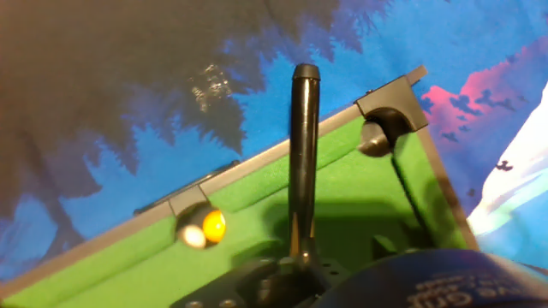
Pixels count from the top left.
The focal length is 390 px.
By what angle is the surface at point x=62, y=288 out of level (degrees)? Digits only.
32
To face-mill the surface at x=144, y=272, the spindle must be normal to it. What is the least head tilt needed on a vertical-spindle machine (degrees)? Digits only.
2
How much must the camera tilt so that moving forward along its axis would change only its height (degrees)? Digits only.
6
